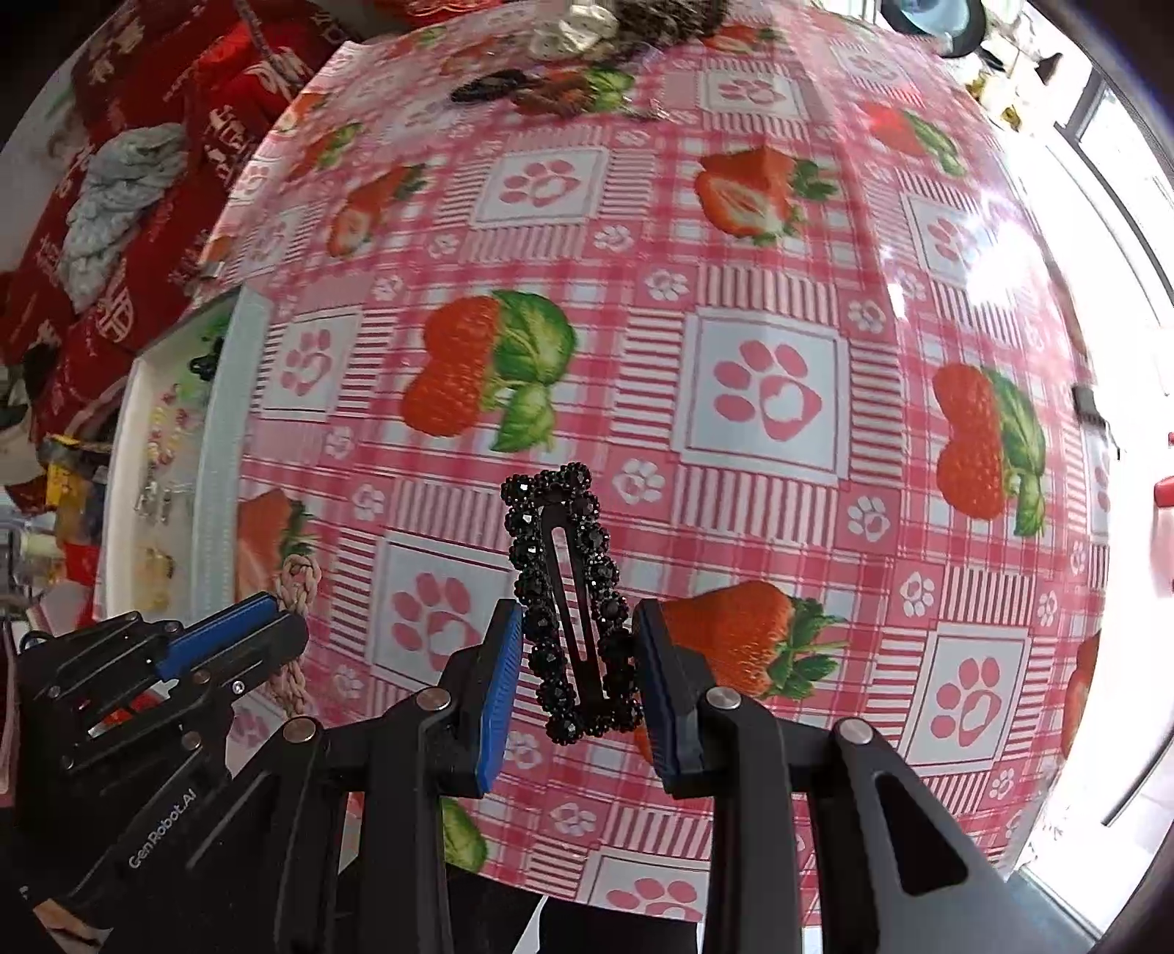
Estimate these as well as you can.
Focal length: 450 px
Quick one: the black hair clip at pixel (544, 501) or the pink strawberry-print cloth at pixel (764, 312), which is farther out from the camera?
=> pink strawberry-print cloth
